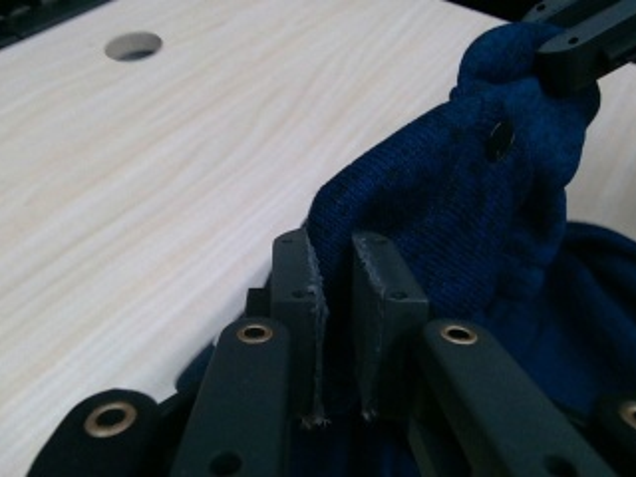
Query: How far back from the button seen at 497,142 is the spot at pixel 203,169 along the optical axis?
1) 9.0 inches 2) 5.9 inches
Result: 2
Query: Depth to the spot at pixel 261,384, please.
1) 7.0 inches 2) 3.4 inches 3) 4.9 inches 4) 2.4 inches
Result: 4
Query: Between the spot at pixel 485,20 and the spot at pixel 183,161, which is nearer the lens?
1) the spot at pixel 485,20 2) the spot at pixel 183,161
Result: 2
